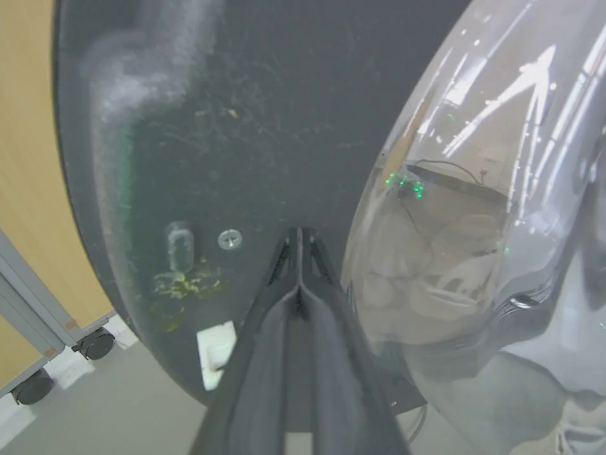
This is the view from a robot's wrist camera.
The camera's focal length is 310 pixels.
[request] Out of the point at (x=91, y=412) and the point at (x=45, y=314), which one is the farther away?
[reply] point at (x=91, y=412)
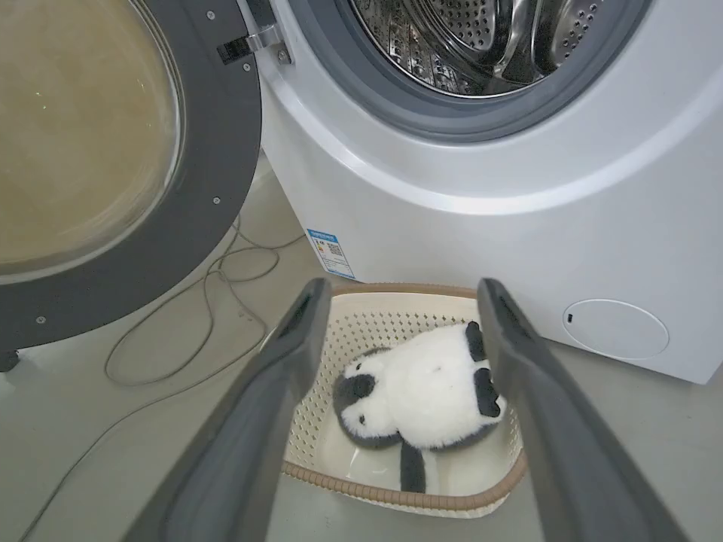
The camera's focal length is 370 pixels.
[request] Out of the point at (x=668, y=223) and the point at (x=75, y=106), which one is the farther away?
[reply] point at (x=75, y=106)
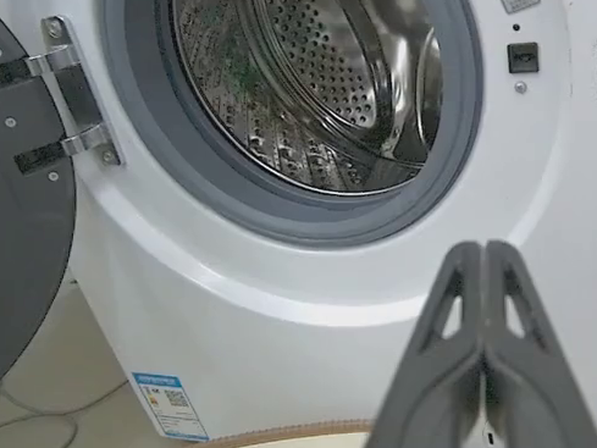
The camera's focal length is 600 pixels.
[request] Out of the point at (x=137, y=283) and the point at (x=585, y=231), which one is the farther away?
[reply] point at (x=137, y=283)
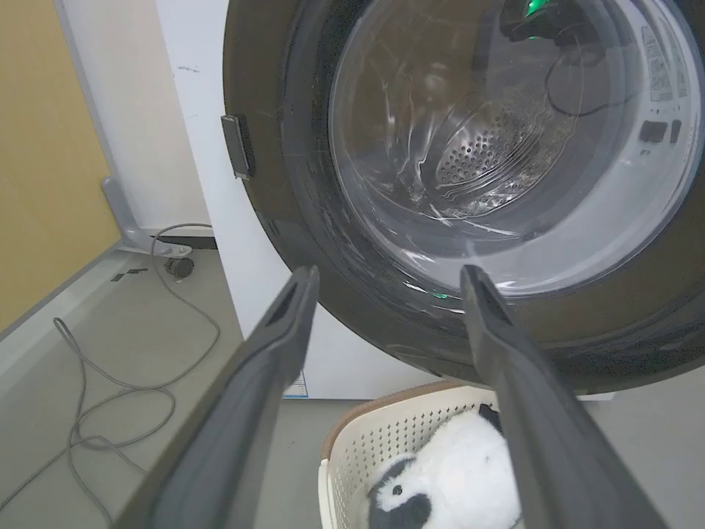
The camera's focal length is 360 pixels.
[request] Out of the point at (x=491, y=415) and the point at (x=171, y=402), which one is the farther away?
[reply] point at (x=171, y=402)
